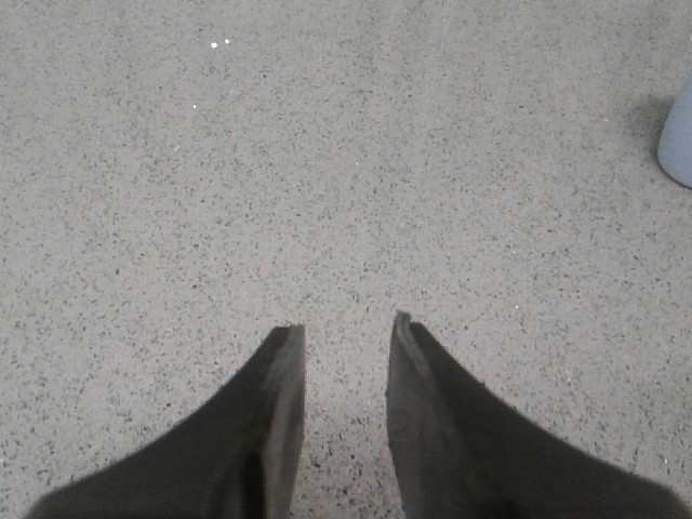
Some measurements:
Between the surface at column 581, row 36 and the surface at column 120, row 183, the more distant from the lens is the surface at column 581, row 36.
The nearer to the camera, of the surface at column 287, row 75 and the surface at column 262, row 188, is the surface at column 262, row 188.
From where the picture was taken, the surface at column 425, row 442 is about nine centimetres away.
